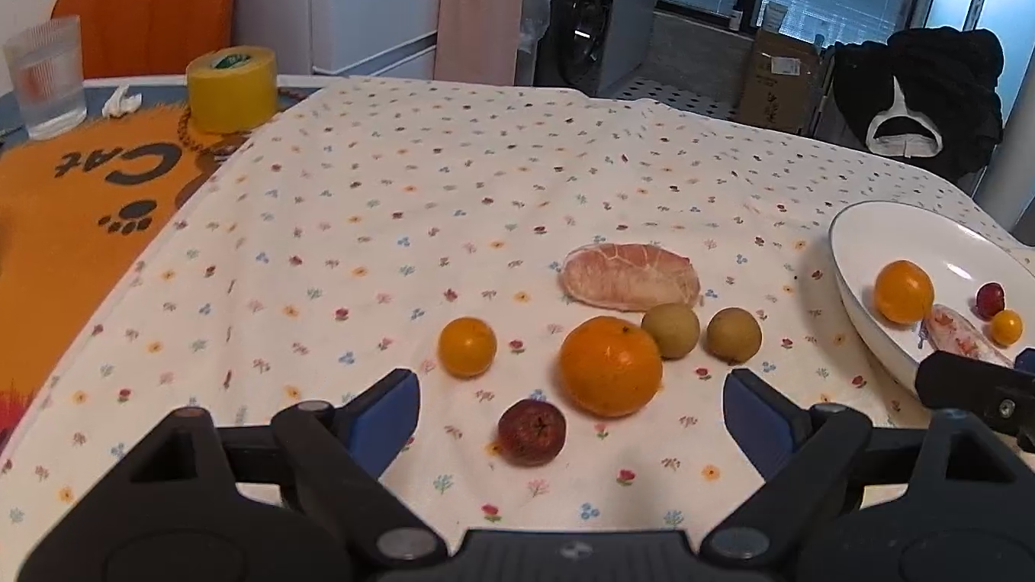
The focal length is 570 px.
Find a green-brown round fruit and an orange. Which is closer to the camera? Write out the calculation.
Green-brown round fruit: pixel (675, 326), depth ≈ 25.8 cm
Orange: pixel (611, 368), depth ≈ 22.1 cm
Comparison: 22.1 < 25.8
Answer: orange
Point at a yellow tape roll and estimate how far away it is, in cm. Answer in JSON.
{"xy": [234, 89], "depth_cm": 37.5}
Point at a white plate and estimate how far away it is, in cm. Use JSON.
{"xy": [869, 233], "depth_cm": 34.4}
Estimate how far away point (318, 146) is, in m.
0.373
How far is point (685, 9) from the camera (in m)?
2.682
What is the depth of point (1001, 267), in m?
0.333
